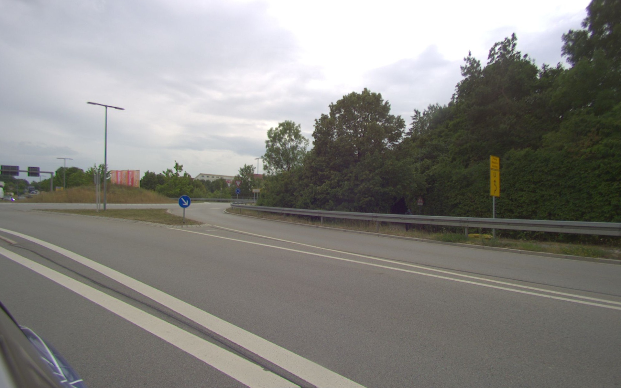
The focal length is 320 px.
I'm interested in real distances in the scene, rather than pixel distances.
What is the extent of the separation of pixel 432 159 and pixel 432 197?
28.3 feet

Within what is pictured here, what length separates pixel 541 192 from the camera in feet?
43.9

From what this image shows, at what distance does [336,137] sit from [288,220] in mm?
6144

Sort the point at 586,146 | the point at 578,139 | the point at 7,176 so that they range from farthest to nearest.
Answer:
the point at 7,176 > the point at 578,139 > the point at 586,146

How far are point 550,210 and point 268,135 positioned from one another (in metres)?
24.3

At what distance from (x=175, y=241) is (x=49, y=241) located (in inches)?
162

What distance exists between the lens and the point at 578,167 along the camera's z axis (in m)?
12.1

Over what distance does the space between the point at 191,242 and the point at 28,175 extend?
85.0 m

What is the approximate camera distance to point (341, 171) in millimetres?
22998

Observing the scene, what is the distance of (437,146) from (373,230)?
19976mm

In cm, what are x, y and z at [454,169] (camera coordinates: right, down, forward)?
(928, -142, 2005)

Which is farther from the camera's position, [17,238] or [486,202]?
[486,202]

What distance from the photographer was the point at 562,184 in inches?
497

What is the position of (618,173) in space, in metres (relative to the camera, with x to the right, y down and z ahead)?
(10.91, -0.66, 11.24)

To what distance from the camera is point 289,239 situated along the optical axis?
10711 mm

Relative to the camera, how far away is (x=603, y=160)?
11.5m

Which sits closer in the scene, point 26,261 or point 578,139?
point 26,261

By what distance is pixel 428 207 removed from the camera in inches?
997

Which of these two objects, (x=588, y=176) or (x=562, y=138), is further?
(x=562, y=138)

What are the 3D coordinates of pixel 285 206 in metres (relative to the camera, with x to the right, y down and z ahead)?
(-1.45, 0.98, 23.50)

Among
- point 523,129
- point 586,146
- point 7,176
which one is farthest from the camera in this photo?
point 7,176

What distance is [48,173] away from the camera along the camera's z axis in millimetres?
73478

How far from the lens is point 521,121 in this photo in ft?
57.5
